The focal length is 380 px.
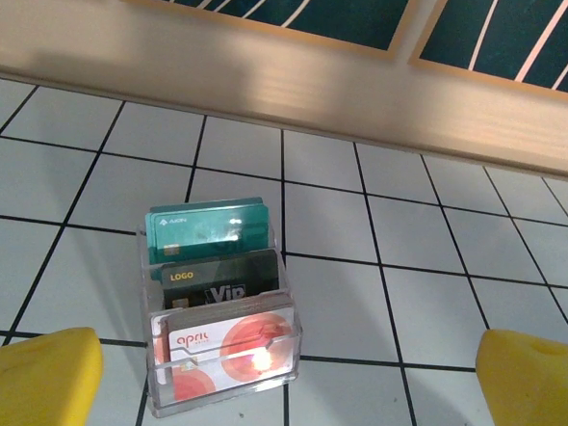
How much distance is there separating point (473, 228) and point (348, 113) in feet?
0.723

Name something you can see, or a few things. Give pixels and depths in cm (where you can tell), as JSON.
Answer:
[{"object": "clear acrylic stand", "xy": [290, 346]}, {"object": "wooden wall", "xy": [295, 83], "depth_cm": 49.4}]

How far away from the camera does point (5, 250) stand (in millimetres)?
306

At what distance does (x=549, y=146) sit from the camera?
0.574 meters

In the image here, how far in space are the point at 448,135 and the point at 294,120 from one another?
229 millimetres

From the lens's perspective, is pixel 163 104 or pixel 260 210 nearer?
pixel 260 210

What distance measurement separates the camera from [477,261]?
418 mm

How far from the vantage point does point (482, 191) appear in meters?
0.509

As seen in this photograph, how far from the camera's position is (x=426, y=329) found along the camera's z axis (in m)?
0.347

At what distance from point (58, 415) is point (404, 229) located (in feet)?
1.290

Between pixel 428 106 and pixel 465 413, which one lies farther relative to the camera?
pixel 428 106

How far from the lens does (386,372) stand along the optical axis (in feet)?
1.021

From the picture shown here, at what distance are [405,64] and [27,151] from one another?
443 mm

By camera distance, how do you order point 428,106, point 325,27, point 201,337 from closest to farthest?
1. point 201,337
2. point 325,27
3. point 428,106

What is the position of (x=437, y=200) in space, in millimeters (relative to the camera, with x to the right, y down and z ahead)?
(191, -15, 473)

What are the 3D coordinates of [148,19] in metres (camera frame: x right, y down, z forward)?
(-0.156, -0.223, 0.434)

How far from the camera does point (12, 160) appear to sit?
36.8 cm

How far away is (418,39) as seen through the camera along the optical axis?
0.456 m
